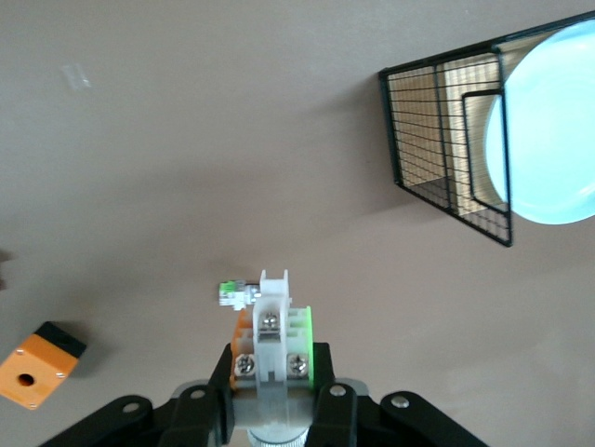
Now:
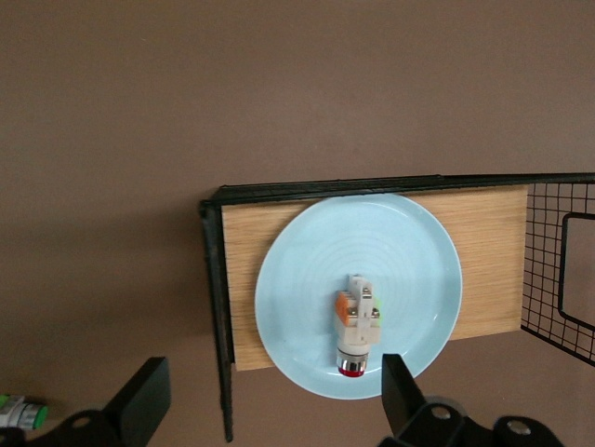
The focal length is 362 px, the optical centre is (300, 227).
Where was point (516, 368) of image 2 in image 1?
out of view
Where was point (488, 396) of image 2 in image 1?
out of view
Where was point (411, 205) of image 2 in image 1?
out of view
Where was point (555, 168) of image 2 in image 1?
out of view
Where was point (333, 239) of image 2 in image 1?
[549, 80]
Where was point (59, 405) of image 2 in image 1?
hidden
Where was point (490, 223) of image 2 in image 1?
out of view
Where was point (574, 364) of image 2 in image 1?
out of view
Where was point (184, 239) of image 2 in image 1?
[356, 128]
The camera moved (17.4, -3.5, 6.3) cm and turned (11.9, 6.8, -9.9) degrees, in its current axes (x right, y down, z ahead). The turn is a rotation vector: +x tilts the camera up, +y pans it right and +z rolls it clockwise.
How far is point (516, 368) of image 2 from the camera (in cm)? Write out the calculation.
Match in image 1: out of view, so can't triangulate
Depth by eye ≈ 57.5 cm
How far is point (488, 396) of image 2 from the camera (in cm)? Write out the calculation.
Match in image 1: out of view, so can't triangulate
Depth by eye ≈ 57.2 cm
